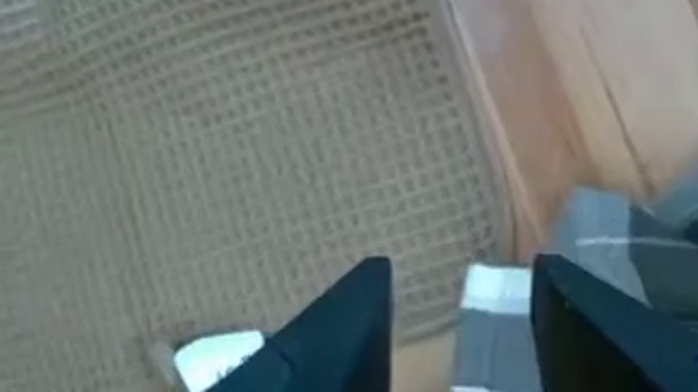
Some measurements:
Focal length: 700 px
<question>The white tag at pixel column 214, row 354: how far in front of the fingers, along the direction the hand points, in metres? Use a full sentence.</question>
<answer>In the pointing direction, the distance still to close between the jaws and the white tag at pixel column 214, row 354 is 0.166 m.</answer>
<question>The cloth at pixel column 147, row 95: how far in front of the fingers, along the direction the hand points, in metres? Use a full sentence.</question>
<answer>In the pointing direction, the distance still to close between the jaws and the cloth at pixel column 147, row 95 is 0.221 m.</answer>
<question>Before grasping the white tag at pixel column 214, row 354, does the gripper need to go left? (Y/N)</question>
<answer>Y</answer>
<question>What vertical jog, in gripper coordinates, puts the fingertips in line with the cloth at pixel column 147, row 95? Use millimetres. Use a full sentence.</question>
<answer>The TCP, moving up or down in the tool frame to center on the cloth at pixel column 147, row 95, needs to go 26 mm down.</answer>
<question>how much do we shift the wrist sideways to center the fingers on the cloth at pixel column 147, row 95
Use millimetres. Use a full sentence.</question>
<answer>The sideways correction needed to align the end effector with the cloth at pixel column 147, row 95 is 131 mm left.</answer>
